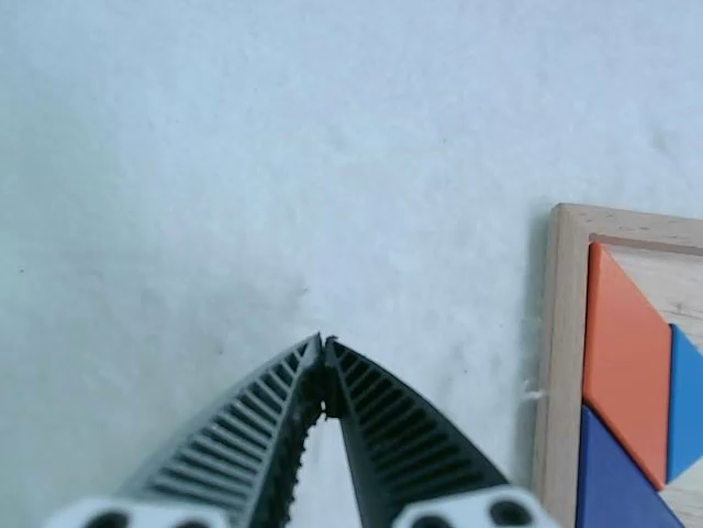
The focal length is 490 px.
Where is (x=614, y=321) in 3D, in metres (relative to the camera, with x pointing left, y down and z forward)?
(-0.081, 0.017, 0.153)

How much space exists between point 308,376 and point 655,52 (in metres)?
0.172

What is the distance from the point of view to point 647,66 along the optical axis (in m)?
0.180

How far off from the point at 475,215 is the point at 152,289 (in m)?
0.109

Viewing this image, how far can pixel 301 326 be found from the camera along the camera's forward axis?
0.158m

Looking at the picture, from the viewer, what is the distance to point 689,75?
7.04 inches

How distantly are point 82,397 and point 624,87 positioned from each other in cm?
20.9

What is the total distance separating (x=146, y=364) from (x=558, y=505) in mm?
129

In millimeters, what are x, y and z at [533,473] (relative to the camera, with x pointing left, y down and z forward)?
(-54, 62, 149)

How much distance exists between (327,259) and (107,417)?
0.083 meters

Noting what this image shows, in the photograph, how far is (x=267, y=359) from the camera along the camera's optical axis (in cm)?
15.5

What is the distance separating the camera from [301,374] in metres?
0.111

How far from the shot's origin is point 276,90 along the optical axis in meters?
0.176

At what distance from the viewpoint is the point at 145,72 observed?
0.581ft

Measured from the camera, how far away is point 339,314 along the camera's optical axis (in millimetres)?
159

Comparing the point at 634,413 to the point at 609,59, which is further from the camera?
the point at 609,59

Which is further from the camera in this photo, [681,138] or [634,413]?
[681,138]

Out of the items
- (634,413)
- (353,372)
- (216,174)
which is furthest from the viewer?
(216,174)

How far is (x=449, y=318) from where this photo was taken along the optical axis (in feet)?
0.522

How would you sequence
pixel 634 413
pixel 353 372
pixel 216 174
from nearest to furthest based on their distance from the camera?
pixel 353 372 < pixel 634 413 < pixel 216 174

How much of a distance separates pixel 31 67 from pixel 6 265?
0.072 metres

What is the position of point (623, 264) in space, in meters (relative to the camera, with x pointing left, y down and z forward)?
(-0.089, -0.001, 0.163)
